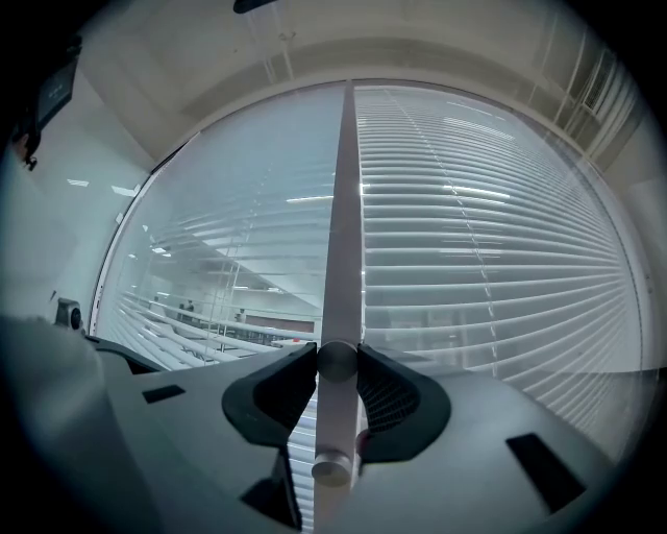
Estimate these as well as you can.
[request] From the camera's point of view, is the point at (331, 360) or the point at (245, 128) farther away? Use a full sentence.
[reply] Seen from the camera, of the point at (245, 128) and the point at (331, 360) the further one is the point at (245, 128).
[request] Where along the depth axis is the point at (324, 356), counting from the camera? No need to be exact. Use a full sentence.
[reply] The range from the camera to the point at (324, 356) is 102 mm.
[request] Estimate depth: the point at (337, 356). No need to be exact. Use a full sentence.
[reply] The camera sees the point at (337, 356) at a depth of 102 mm.
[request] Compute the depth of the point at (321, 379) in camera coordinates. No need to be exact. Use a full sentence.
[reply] The camera is separated from the point at (321, 379) by 96 mm.
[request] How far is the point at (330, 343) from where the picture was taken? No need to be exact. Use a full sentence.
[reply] The camera sees the point at (330, 343) at a depth of 104 mm.
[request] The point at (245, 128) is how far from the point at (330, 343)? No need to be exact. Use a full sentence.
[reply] distance from the point at (330, 343) to the point at (245, 128) is roughly 675 mm
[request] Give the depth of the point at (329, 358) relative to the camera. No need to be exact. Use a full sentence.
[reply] Along the camera's viewing axis, the point at (329, 358) is 101 mm out.
